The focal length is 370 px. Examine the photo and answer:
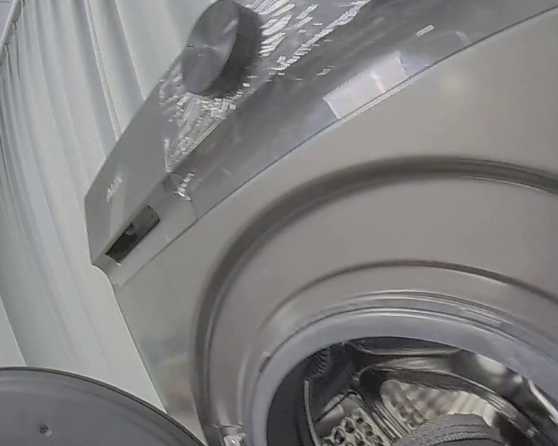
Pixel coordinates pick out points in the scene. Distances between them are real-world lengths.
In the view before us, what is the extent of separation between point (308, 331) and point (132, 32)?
1.34m

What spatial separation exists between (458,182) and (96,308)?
1901mm

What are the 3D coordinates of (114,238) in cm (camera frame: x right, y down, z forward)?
(-16.1, 0.9, 36.2)

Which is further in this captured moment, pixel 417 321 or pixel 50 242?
pixel 50 242

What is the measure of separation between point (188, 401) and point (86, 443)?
110 millimetres

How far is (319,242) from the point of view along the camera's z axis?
221 millimetres

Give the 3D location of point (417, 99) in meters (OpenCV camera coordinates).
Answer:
(0.059, -0.058, 0.161)

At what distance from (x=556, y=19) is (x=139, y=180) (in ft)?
0.99

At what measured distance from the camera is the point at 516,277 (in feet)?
0.48

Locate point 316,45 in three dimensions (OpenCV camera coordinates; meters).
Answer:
(0.016, -0.090, 0.186)

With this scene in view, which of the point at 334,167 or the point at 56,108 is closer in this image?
the point at 334,167

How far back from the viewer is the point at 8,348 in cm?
328.8

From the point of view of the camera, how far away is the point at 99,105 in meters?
1.42

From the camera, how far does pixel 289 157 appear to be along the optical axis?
8.39 inches

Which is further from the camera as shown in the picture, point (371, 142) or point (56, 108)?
point (56, 108)

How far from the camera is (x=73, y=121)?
5.301ft

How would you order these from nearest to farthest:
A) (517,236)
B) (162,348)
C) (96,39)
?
(517,236), (162,348), (96,39)

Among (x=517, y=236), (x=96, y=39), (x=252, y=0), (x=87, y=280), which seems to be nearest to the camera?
(x=517, y=236)

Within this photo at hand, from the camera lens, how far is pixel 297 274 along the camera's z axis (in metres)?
0.24

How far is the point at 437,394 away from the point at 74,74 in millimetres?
1836

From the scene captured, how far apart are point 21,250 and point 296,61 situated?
321.0cm

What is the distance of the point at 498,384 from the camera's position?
402mm

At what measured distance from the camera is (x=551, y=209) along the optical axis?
13.2 centimetres
